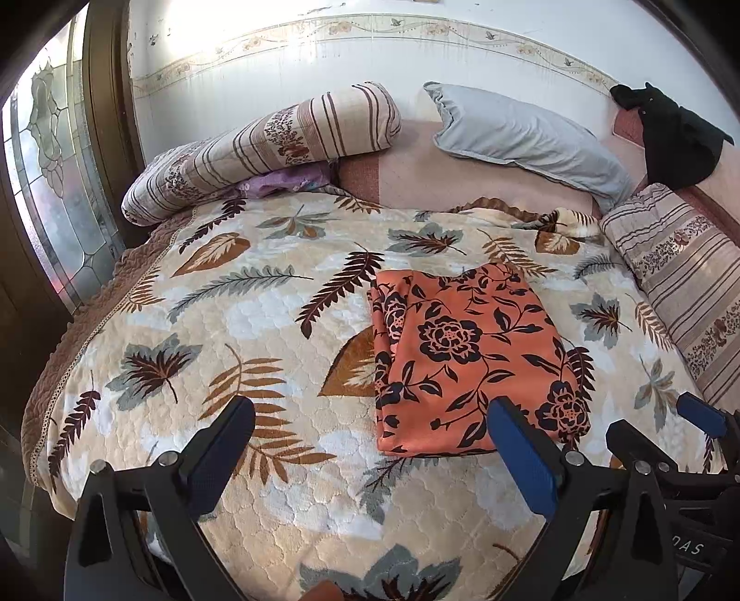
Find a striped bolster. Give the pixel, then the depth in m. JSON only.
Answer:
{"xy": [259, 148], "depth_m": 0.466}

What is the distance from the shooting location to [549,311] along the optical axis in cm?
40.2

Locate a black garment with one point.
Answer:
(675, 134)

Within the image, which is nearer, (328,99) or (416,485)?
(416,485)

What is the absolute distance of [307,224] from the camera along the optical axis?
55.6cm

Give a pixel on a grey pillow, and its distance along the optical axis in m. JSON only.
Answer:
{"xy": [523, 134], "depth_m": 0.462}

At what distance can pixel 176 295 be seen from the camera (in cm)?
41.1

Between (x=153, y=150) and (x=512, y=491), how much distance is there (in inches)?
56.96

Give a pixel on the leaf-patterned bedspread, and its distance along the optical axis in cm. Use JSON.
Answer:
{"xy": [259, 324], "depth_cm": 37.0}

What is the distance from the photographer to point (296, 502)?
0.696 ft

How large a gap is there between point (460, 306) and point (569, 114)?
36.45 inches

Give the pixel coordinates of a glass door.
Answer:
(51,185)

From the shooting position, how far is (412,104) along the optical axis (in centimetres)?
70.3

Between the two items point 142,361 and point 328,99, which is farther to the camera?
point 328,99

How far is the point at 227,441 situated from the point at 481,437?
20.7cm

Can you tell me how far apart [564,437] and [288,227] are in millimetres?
580

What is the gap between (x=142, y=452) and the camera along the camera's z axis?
219mm

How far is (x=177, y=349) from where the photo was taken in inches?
12.74

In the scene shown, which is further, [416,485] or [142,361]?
[142,361]

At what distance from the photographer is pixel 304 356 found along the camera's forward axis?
13.29 inches

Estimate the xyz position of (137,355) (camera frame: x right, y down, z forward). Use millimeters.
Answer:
(-340, 55, 311)

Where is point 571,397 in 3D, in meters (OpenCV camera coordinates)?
(0.211, 0.083, 0.233)
